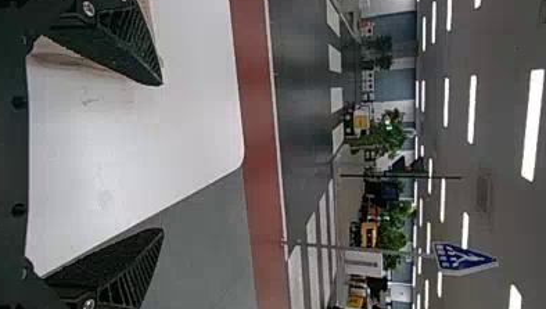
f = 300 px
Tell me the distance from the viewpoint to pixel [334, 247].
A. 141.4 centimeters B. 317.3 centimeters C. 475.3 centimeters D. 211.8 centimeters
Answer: B. 317.3 centimeters
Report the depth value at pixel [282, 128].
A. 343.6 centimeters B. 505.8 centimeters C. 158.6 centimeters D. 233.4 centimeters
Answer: A. 343.6 centimeters
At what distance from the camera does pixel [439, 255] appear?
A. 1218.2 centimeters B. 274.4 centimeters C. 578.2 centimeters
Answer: B. 274.4 centimeters
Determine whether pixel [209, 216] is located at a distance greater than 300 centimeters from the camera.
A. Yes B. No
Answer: B. No
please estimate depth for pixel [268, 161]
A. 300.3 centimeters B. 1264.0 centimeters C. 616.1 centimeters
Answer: A. 300.3 centimeters
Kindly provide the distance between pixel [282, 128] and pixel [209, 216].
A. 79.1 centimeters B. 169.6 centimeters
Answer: B. 169.6 centimeters
